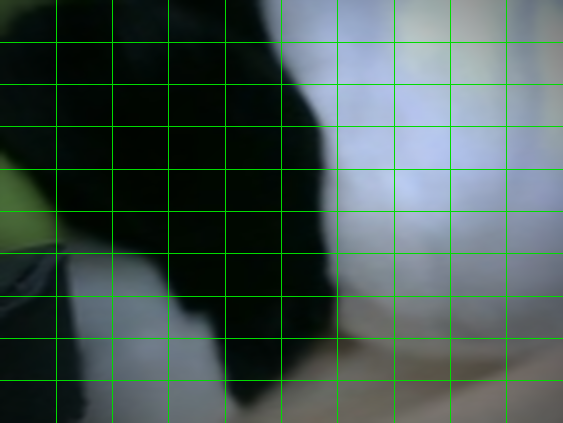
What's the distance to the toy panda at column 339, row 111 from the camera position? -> 0.121 m
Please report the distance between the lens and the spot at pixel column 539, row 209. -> 0.120 m
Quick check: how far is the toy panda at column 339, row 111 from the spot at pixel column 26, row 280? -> 0.057 m
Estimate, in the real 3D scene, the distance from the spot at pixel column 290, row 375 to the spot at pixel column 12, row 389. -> 0.128 m
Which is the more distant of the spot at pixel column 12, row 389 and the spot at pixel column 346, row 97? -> the spot at pixel column 346, row 97
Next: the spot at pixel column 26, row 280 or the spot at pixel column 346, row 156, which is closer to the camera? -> the spot at pixel column 26, row 280
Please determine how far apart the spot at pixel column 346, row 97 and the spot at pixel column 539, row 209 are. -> 0.036 m
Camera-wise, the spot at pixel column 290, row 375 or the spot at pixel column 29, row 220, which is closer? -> the spot at pixel column 29, row 220
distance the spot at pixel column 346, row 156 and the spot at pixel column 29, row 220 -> 0.048 m
